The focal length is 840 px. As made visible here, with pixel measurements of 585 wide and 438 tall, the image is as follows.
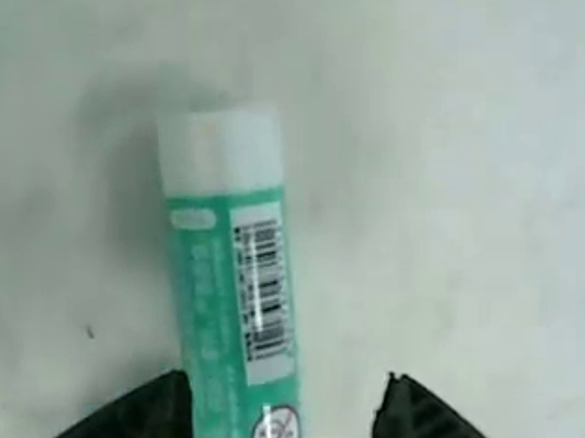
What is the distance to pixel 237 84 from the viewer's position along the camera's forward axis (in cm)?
15.9

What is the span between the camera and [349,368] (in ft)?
0.56

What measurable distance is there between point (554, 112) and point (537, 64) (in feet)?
0.03

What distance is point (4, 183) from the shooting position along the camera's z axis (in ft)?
0.49

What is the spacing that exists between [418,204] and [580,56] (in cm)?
4.4

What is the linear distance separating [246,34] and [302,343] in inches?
2.42

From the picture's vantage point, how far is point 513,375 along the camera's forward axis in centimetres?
18.2

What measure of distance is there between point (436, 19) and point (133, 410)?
9.7cm

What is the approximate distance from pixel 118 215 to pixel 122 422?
0.164 feet

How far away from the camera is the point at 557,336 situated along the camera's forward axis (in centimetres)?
18.3

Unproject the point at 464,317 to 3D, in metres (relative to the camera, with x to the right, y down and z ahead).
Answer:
(0.036, 0.021, 0.177)

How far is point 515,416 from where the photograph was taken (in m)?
0.18

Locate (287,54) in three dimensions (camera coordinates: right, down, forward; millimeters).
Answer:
(-1, -31, 162)

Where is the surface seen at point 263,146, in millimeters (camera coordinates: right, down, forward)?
(-5, -12, 138)

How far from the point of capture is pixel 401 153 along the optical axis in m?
0.17

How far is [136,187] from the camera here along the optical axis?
15.7 centimetres

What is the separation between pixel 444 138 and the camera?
0.17 meters

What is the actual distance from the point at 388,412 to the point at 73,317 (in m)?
0.07
